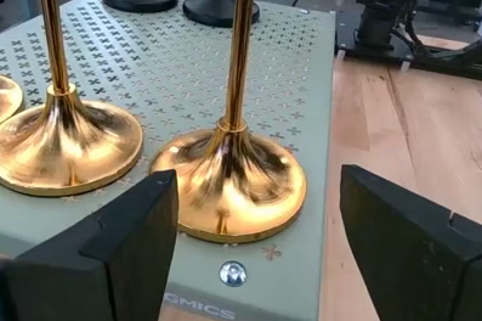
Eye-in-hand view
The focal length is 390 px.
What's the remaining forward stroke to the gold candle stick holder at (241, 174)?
4.0 centimetres.
